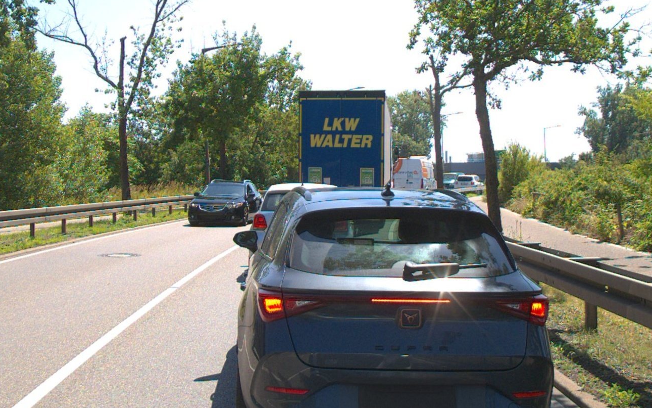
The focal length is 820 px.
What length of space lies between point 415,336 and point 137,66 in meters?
24.5

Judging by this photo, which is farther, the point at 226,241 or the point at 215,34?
the point at 215,34

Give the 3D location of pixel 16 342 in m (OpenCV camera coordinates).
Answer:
(-2.86, 1.22, 7.43)

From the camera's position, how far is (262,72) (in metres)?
40.5

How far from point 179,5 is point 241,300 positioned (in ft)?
61.5

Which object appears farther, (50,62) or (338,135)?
(50,62)

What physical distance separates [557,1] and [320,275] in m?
12.6

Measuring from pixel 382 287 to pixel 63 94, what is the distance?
3050 cm

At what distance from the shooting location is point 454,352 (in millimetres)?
3935

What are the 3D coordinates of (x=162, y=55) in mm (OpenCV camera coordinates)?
(-5759, -4972, 28316)

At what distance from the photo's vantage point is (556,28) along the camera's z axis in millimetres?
13941

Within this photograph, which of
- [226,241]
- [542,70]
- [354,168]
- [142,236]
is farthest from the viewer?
[354,168]

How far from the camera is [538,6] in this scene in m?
14.1

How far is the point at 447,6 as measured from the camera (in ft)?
52.1

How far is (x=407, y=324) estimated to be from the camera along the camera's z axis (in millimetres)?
3984

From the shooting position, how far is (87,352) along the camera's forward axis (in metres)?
7.17

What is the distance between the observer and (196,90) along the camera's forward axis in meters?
36.7

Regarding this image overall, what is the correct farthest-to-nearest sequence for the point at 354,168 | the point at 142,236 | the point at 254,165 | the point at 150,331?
the point at 254,165, the point at 354,168, the point at 142,236, the point at 150,331

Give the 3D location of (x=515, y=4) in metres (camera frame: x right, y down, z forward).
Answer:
(3.34, -3.36, 14.54)

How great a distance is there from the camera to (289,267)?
14.1 feet

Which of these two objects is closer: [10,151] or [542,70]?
[542,70]

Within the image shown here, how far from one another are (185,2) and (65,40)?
4178mm

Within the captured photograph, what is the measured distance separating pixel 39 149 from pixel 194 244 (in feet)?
48.4
